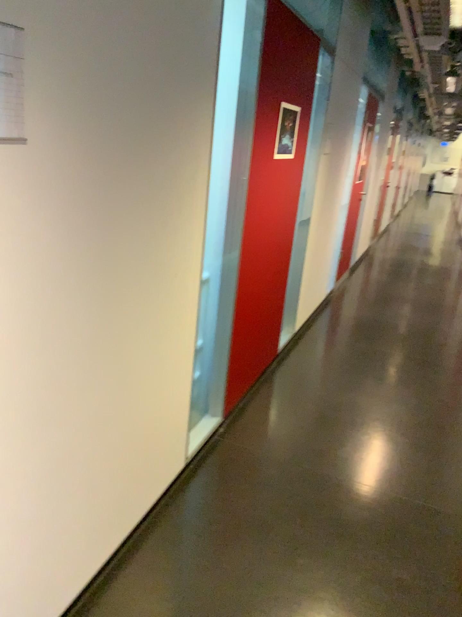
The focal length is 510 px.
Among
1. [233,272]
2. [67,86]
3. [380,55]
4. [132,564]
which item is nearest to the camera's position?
[67,86]

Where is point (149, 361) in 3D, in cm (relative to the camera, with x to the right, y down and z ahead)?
(-29, 21, 184)

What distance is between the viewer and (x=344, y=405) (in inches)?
129

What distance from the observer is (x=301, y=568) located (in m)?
1.97

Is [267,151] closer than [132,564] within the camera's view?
No

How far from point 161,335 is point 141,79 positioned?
0.88 metres

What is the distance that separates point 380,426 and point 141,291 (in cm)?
197

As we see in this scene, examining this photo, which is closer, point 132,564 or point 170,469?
point 132,564

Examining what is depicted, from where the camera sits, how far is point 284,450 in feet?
8.90

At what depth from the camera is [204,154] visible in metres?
1.85

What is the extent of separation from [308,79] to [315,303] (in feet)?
7.72

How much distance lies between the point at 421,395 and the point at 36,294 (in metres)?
3.00

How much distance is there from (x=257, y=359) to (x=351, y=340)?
54.6 inches

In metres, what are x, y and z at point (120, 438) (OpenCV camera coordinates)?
(-0.37, 0.47, 1.75)

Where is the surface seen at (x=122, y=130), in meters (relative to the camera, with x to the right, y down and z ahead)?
(-0.29, -0.47, 1.40)

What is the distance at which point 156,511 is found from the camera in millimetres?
2168

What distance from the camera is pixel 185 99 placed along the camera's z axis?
1.71m

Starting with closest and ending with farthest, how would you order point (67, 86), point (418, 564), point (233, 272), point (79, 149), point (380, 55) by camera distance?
point (67, 86)
point (79, 149)
point (418, 564)
point (233, 272)
point (380, 55)

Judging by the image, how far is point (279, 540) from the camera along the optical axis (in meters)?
2.10

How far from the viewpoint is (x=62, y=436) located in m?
1.41

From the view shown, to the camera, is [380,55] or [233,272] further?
[380,55]

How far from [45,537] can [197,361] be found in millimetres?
1345

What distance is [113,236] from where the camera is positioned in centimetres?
146
